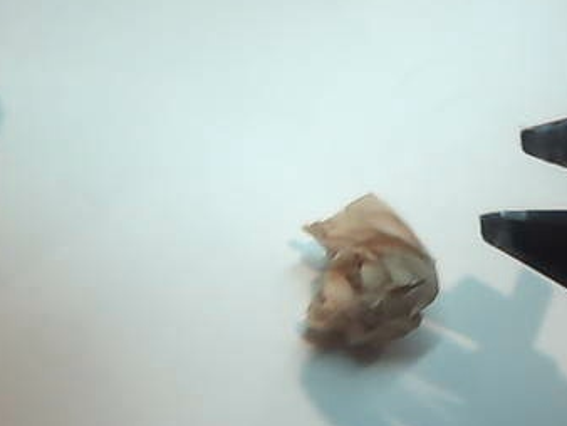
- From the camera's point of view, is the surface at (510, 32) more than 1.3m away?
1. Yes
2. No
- 2.
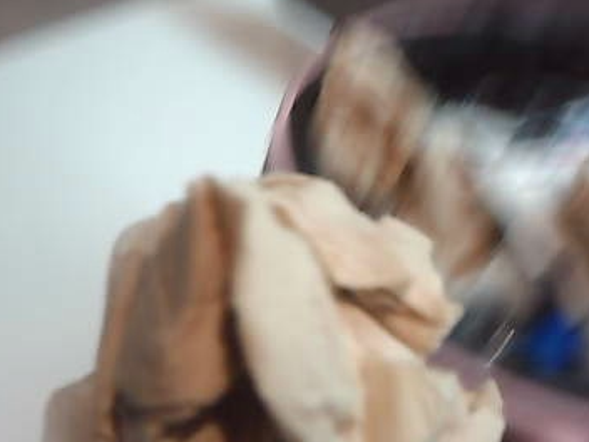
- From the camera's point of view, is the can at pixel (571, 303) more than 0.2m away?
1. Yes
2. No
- 1.
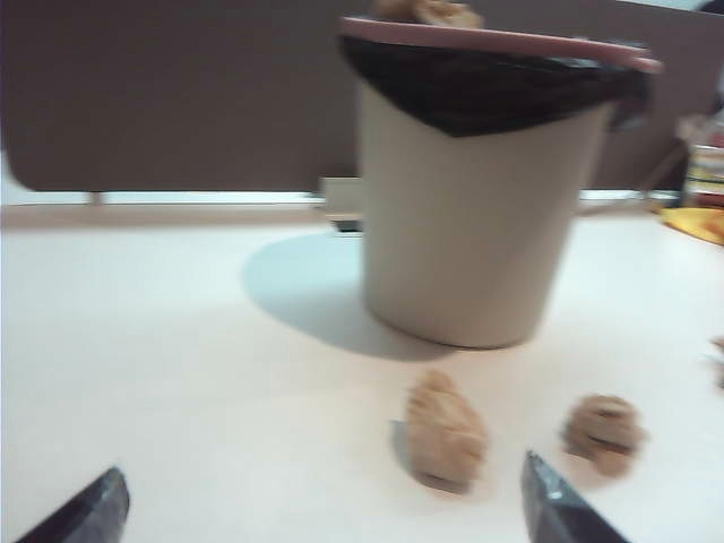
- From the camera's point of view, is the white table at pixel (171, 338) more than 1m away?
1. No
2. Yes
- 1.
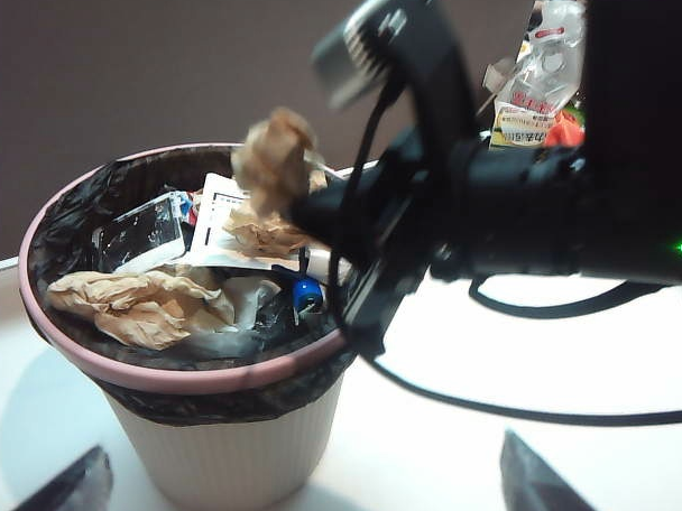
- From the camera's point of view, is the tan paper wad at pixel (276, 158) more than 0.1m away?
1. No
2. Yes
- 2.
